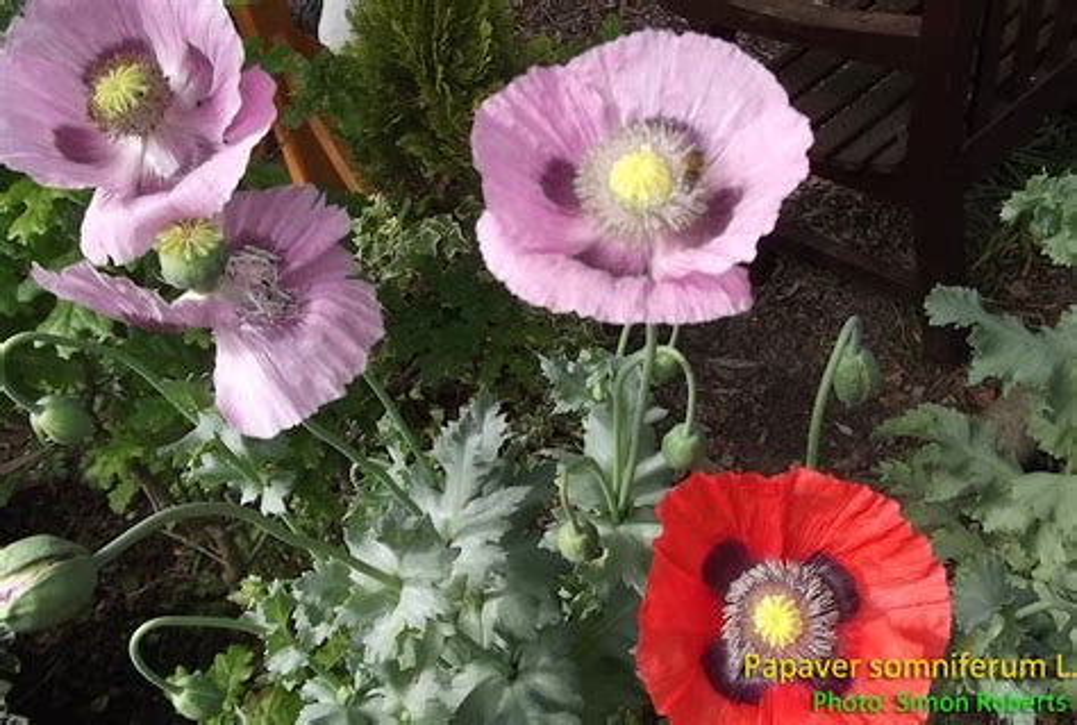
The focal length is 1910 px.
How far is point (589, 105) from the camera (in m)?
0.553
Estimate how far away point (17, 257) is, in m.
0.826
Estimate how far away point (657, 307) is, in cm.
50.5
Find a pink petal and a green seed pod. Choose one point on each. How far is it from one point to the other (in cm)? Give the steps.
Pink petal: at (610, 287), depth ~ 51.3 cm
Green seed pod: at (191, 255), depth ~ 56.1 cm
Offset in the image plane ~ 12.1 cm
Depth offset = 56.1 - 51.3 = 4.8 cm
Total distance = sqrt(offset in the image plane**2 + depth offset**2) = sqrt(12.1**2 + 4.8**2) = 13.0 cm
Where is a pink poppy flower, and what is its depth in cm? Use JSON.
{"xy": [262, 310], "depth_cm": 58.9}
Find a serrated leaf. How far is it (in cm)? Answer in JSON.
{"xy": [469, 460], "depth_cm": 67.3}
